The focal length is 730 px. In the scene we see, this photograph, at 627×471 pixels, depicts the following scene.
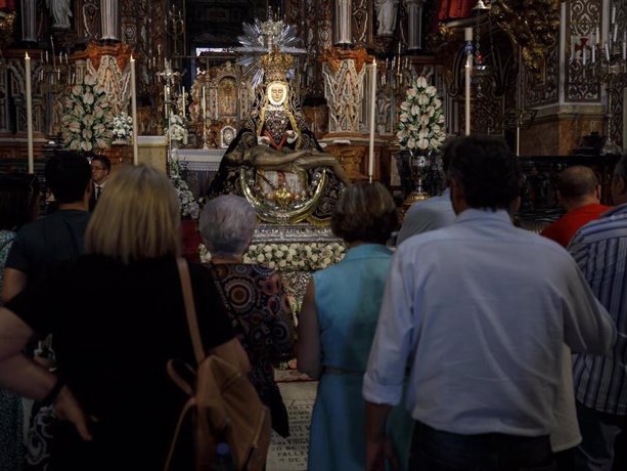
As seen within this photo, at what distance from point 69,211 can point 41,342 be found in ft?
3.36

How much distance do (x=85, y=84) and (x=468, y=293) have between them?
15.5 feet

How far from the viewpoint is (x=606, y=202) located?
29.3 feet

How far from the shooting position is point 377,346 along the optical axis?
7.62ft

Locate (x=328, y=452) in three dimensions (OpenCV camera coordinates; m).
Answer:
(0.06, 0.87, 2.94)

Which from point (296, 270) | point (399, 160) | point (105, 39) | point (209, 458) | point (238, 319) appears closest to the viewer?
point (209, 458)

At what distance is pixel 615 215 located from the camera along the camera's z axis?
321cm

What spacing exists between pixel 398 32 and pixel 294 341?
1386cm

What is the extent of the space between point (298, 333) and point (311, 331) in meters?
0.10

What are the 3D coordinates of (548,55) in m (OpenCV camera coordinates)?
(3.54, -2.70, 11.00)

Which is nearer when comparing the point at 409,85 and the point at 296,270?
the point at 296,270

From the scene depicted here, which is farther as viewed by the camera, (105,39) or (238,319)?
(105,39)

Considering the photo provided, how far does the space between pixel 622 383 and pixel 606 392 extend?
0.08 metres

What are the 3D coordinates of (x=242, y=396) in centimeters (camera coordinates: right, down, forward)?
(-22, 50, 224)

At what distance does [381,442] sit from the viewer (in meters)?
2.47

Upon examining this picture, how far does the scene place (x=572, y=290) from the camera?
91.0 inches

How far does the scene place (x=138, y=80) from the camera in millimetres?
14789

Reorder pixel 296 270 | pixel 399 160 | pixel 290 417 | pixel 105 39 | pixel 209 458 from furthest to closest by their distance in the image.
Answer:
1. pixel 105 39
2. pixel 399 160
3. pixel 296 270
4. pixel 290 417
5. pixel 209 458

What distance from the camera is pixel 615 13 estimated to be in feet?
35.4

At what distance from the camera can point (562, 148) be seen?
10.8 metres

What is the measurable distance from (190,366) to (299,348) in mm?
719

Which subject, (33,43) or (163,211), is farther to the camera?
(33,43)

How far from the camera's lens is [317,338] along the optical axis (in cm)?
284
